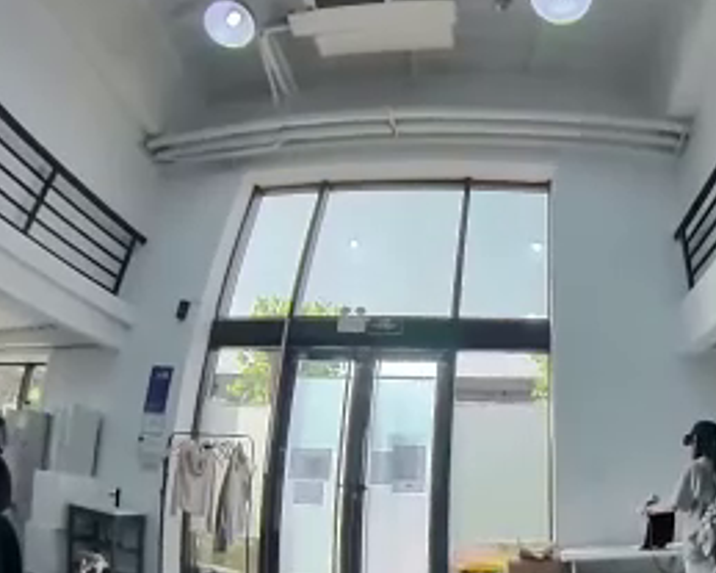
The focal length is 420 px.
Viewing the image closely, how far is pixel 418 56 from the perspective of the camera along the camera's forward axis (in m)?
4.606

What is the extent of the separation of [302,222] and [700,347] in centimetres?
416.1

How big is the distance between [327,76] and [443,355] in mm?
3530

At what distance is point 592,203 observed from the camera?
3.589m

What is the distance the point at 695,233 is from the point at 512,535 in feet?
10.000

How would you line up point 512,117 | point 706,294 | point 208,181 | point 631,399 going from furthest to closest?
1. point 208,181
2. point 512,117
3. point 631,399
4. point 706,294

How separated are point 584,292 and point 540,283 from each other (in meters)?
0.497

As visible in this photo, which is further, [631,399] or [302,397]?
[302,397]

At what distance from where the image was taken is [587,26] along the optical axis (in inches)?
141.71

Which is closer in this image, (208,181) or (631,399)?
(631,399)

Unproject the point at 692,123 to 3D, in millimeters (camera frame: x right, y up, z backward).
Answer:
(2871, 1736, -3047)

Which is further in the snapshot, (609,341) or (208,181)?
(208,181)

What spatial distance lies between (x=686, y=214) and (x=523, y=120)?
180.3 cm

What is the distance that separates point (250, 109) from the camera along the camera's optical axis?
5.244m

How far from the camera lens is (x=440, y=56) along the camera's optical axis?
4.528 m

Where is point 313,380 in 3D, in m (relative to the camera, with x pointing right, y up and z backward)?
(-0.422, -0.833, -3.992)

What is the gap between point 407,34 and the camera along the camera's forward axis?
3.857 meters

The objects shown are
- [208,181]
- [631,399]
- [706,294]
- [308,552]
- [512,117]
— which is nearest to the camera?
[706,294]

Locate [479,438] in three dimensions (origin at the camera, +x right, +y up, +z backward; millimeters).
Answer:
(926, -1240, -3217)

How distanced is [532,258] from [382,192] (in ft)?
5.963

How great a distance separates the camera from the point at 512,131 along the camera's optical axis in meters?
3.932

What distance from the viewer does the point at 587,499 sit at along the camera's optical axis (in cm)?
247.8

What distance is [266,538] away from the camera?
344.8cm
